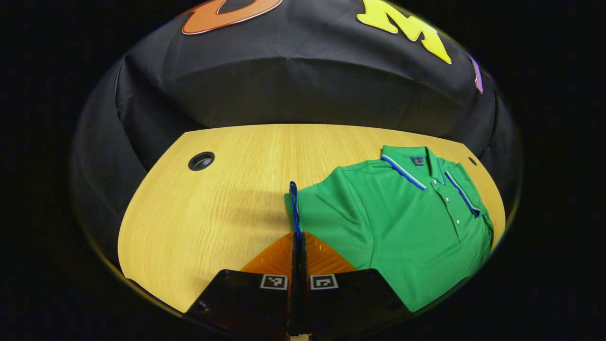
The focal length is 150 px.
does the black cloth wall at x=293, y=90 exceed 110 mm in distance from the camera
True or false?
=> true
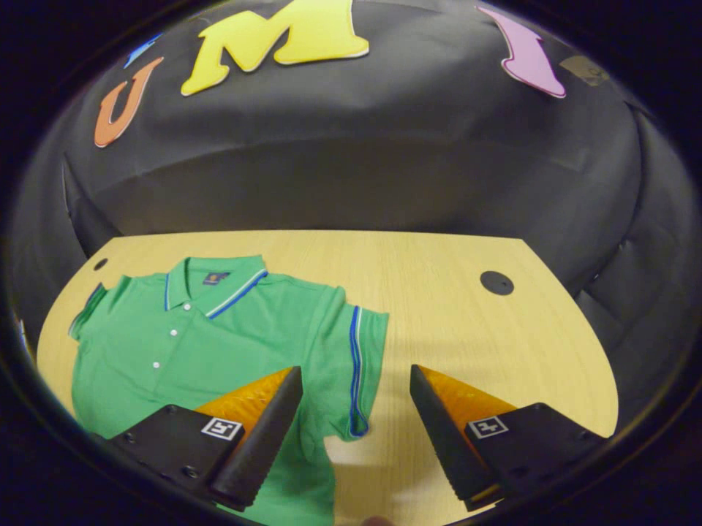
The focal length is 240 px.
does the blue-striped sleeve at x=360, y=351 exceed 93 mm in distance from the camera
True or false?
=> true
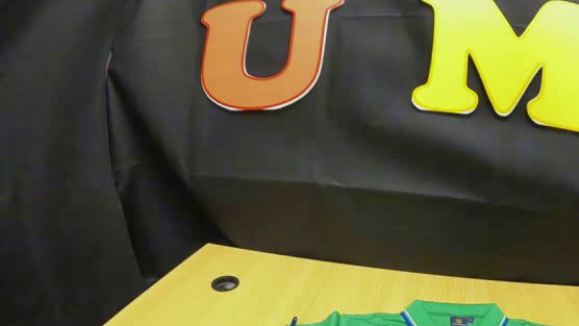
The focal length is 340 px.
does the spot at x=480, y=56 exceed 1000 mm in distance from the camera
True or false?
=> false
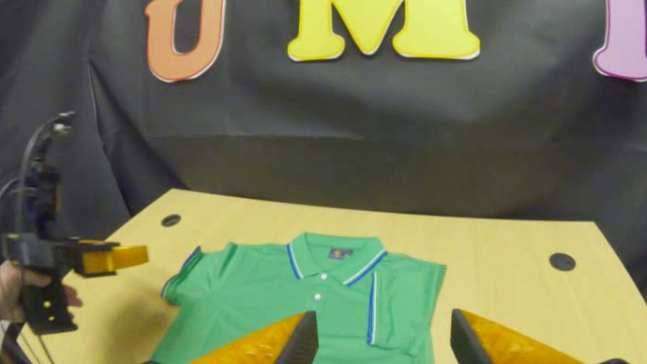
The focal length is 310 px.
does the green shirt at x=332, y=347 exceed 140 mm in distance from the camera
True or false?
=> true
